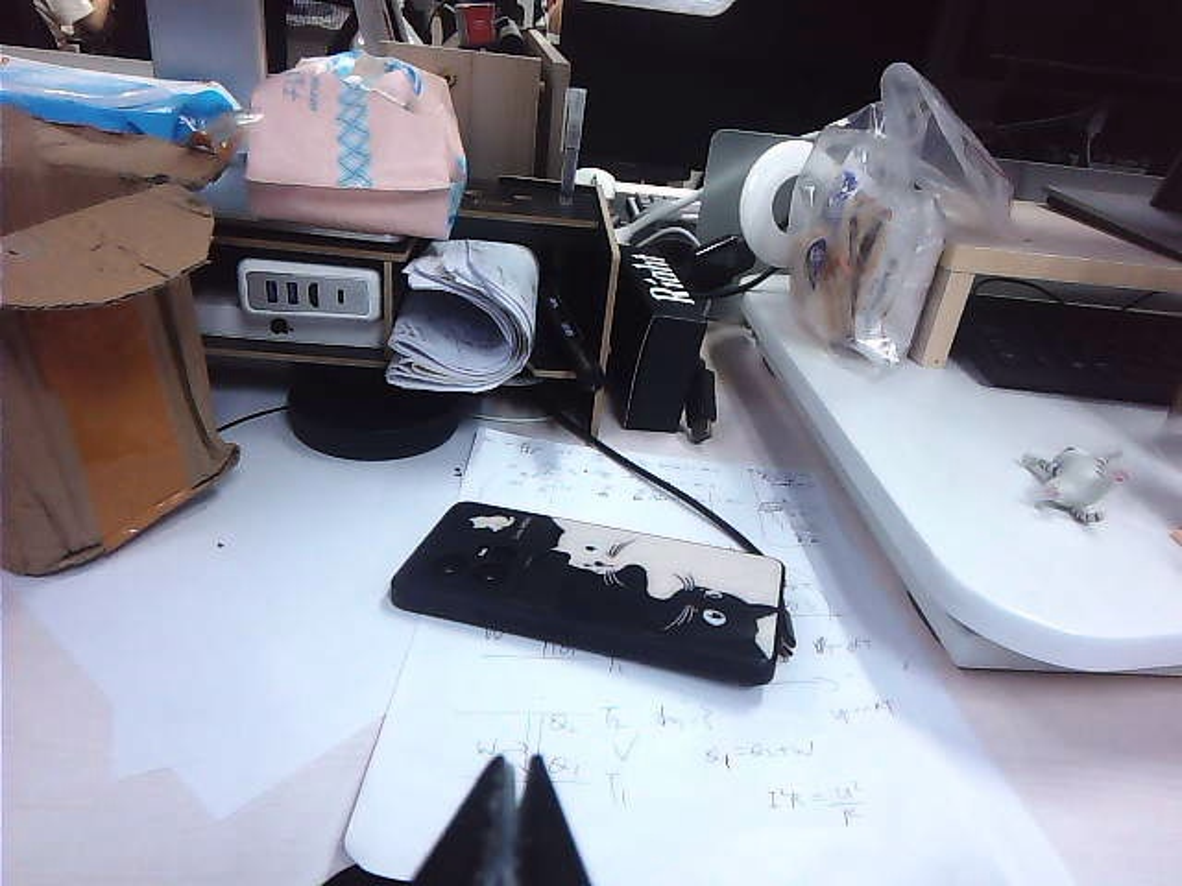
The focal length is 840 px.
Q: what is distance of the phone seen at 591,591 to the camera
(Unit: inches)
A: 14.4 in
